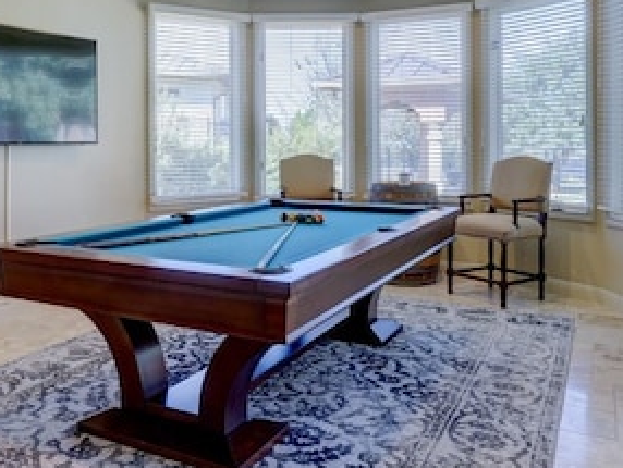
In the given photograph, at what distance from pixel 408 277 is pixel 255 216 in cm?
208

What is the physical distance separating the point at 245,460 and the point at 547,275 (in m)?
3.71

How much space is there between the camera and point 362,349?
3867mm

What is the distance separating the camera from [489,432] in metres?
2.90

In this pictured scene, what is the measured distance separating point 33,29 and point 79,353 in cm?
231

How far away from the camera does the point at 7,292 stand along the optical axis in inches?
94.9

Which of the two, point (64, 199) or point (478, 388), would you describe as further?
point (64, 199)

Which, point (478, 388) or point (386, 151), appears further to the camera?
point (386, 151)

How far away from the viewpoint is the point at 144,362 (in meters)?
2.73

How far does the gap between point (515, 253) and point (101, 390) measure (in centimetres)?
371

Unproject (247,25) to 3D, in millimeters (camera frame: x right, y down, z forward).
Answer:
(-625, -2018, 5911)

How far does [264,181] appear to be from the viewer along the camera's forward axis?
611cm

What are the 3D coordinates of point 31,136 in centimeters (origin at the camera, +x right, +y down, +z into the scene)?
(-196, -69, 425)

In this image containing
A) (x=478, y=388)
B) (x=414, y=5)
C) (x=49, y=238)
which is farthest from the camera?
(x=414, y=5)

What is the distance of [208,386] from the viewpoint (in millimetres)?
2540

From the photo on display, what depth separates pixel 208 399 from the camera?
2563mm

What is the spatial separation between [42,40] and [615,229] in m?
4.33

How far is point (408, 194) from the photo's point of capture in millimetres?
5447

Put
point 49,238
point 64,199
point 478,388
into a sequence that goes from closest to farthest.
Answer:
point 49,238
point 478,388
point 64,199

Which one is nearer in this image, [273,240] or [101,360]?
[273,240]

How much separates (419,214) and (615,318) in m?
1.79

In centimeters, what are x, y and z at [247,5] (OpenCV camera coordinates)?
(-62, -220, 588)

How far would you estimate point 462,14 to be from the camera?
568 centimetres
